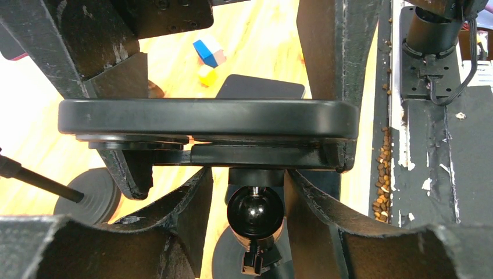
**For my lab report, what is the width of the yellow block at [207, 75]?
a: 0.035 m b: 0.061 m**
a

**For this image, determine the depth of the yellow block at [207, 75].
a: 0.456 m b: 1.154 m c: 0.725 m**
a

